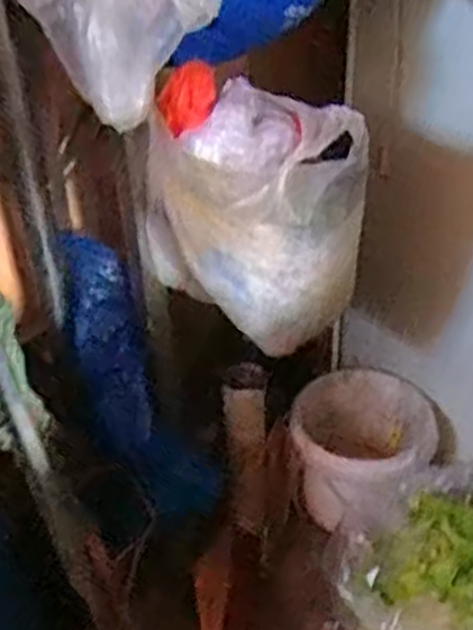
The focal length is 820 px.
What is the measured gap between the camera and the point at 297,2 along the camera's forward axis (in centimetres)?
105.6

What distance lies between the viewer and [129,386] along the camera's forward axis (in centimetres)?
126.9

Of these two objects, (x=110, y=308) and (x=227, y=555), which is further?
(x=227, y=555)

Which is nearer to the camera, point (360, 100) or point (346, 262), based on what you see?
point (346, 262)

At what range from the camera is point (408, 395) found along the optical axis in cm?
163.3

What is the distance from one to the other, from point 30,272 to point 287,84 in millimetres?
537

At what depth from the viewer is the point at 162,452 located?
135.9 cm

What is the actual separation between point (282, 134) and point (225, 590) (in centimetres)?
92.2

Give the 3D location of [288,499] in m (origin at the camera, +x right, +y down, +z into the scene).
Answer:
(0.099, 0.351, 1.527)

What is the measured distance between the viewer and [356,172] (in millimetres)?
924

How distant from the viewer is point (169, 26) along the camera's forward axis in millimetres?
887

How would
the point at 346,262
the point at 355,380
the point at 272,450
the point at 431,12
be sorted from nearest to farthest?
the point at 346,262
the point at 431,12
the point at 272,450
the point at 355,380

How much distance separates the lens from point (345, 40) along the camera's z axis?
1.40 metres

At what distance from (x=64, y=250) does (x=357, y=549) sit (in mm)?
672

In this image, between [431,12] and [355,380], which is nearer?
[431,12]

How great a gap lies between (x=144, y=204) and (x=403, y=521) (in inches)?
27.84

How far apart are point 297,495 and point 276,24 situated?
84.9cm

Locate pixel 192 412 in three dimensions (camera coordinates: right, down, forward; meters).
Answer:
(-0.074, 0.167, 1.378)

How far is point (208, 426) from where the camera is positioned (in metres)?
1.41

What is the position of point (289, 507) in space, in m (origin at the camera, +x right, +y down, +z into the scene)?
(0.101, 0.367, 1.531)

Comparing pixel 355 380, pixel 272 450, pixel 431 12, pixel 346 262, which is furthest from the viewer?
pixel 355 380

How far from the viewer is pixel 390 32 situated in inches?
51.51

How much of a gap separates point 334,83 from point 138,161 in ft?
1.66
